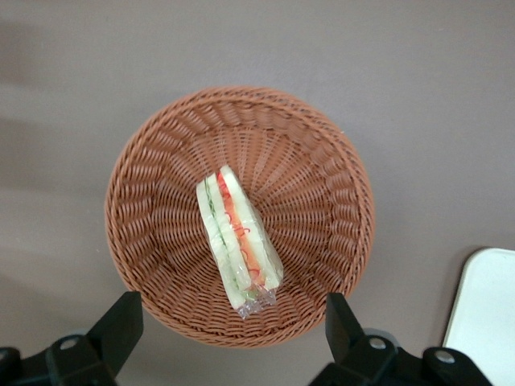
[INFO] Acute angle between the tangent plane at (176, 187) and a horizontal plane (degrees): 4
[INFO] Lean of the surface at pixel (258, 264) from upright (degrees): 57
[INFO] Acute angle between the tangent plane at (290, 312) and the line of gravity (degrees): 32
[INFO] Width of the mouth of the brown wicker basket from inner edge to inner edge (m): 0.27
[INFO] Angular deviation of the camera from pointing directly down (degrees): 9
